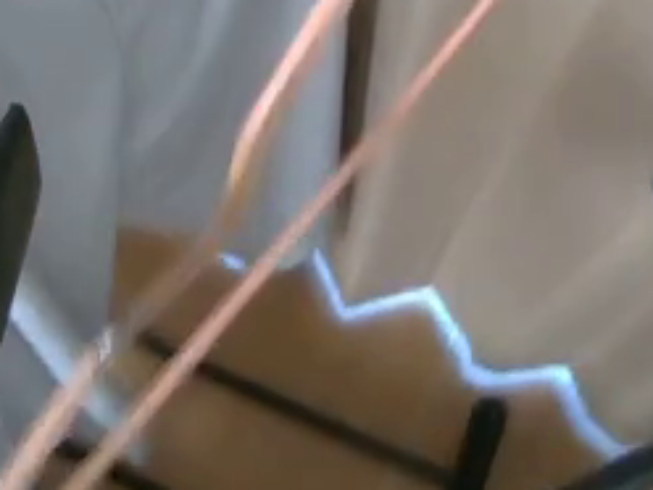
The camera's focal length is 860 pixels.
Looking at this photo, would you say pixel [243, 380] is nearer to the camera than pixel [340, 54]? Reply YES or NO.
NO.
Looking at this photo, would you say pixel [359, 130] is nearer to the camera than pixel [388, 3]? Reply YES or NO.
NO.
Work out how far pixel [480, 375] is from the camera's viewpoint. [cm]
109.2 centimetres.
